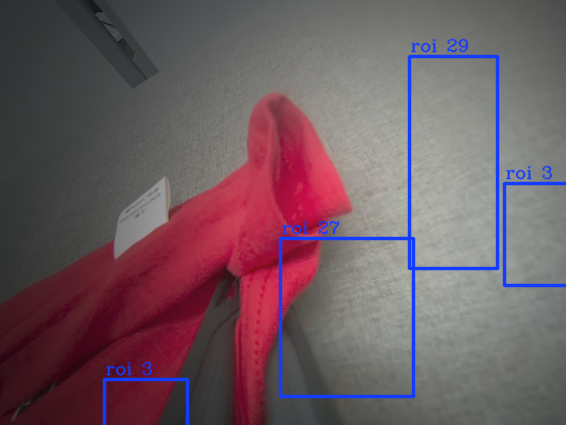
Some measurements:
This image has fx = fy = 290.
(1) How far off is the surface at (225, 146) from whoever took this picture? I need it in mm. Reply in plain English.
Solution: The photo places the surface at (225, 146) at a depth of 156 millimeters.
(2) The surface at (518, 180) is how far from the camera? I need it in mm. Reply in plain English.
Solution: The camera depth at the surface at (518, 180) is 91 millimeters.
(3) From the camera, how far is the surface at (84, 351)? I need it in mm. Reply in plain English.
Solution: In camera coordinates, the surface at (84, 351) has a depth of 97 millimeters.
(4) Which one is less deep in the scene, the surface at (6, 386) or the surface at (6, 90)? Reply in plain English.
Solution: Measured from the camera, the closer of the surface at (6, 386) and the surface at (6, 90) is the surface at (6, 386).
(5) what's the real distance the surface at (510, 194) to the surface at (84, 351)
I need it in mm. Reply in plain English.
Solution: A straight line from the surface at (510, 194) to the surface at (84, 351) would be 148 millimeters long.
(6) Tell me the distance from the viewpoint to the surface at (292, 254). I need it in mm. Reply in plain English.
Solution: The depth of the surface at (292, 254) is 86 millimeters.
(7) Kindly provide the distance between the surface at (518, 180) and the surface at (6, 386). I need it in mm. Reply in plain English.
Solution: The actual distance between the surface at (518, 180) and the surface at (6, 386) is close to 198 millimeters.
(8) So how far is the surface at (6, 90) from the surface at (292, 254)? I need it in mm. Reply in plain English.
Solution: The direct distance between the surface at (6, 90) and the surface at (292, 254) works out to 813 millimeters.
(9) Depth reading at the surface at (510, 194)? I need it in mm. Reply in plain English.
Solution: The photo places the surface at (510, 194) at a depth of 90 millimeters.
